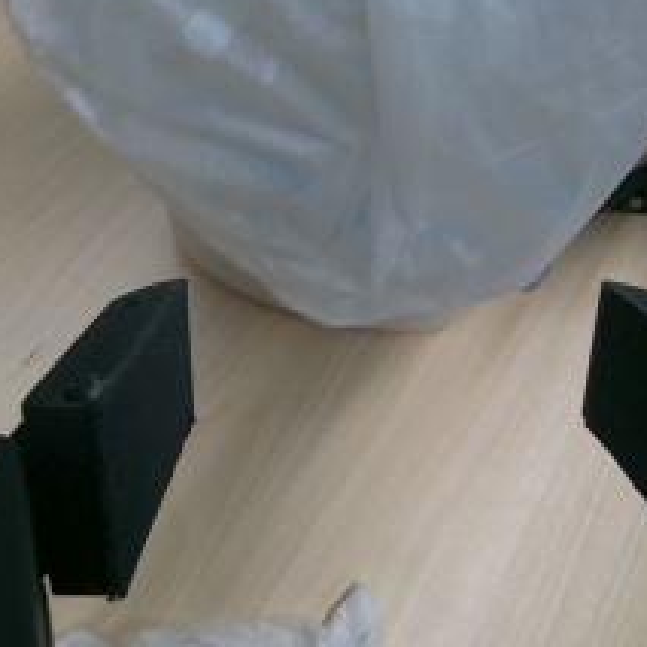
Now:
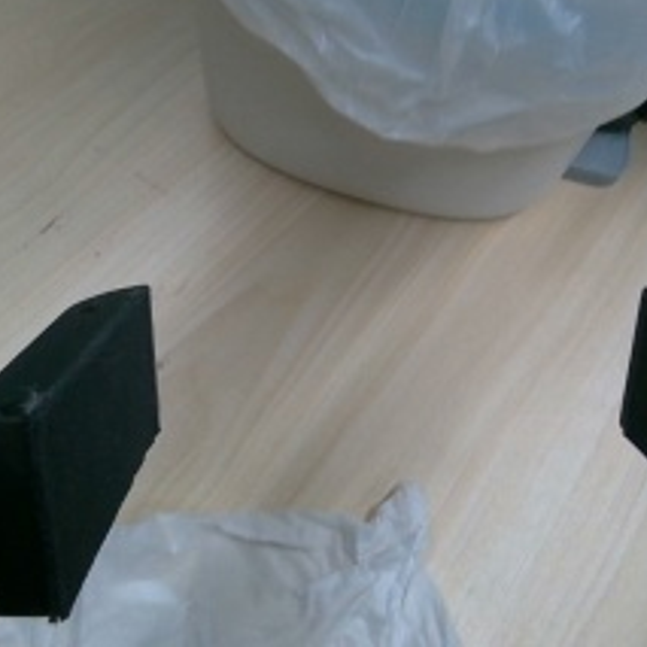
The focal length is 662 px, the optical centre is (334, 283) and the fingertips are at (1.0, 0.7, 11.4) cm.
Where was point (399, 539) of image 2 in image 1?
[353, 639]
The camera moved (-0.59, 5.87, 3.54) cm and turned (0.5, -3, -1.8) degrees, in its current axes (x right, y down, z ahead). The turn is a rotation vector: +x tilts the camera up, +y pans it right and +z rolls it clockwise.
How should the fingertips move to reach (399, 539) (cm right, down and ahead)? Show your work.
In image 1: (353, 639)
Lens distortion: small
With the camera's turn undone = (353, 639) rotated by (-0.5, 3, 1.8) degrees = (377, 648)
Disparity in y = 648 − 539 = 109 px
Pixels from centre = 648 − 283 = 365 px
Depth = (focal length × move down − pixels from centre × move ahead) ÷ disparity = (662 × 5.87 − 365 × 3.54) ÷ 109 = (3885.94 − 1292.1) ÷ 109 = 2593.84 ÷ 109 = 23.8 cm
Right of the camera = (x − centre x) × depth ÷ focal length = (399 − 334) × 23.8 ÷ 662 = 2.3 cm
Down from the camera = (y − centre y) × depth ÷ focal length = (539 − 283) × 23.8 ÷ 662 = 9.2 cm
Offset = (right, down, depth) − fingertips = (2.3, 9.2, 23.8) − (1.0, 0.7, 11.4) = (1.3, 8.5, 12.4) cm
If I closed now, would that point be between the fingertips? no
